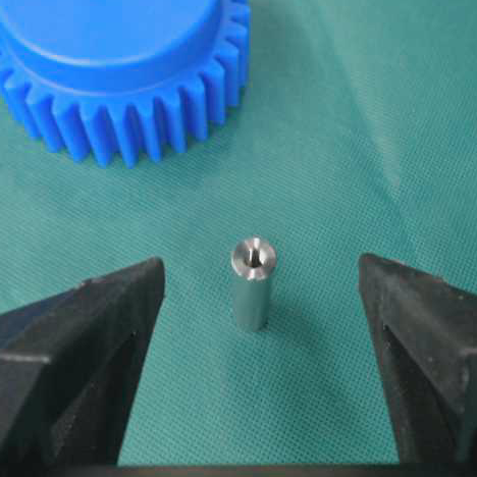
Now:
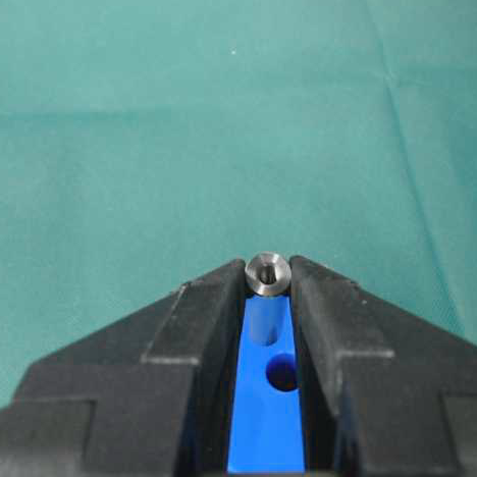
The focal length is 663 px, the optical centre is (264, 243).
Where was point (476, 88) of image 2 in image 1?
out of view
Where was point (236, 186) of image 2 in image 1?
out of view
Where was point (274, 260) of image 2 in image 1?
moved
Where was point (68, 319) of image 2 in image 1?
out of view
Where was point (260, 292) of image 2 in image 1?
moved
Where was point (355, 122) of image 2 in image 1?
out of view
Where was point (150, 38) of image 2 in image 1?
out of view
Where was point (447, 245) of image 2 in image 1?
out of view
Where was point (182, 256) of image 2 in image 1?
out of view
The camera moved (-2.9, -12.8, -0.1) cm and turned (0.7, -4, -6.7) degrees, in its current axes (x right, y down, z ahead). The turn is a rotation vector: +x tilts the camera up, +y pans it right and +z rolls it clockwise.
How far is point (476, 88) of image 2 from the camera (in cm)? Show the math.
In image 1: out of view, so can't triangulate
Estimated depth ≈ 30.3 cm
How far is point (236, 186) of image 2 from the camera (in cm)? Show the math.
In image 1: out of view, so can't triangulate
Estimated depth ≈ 28.0 cm
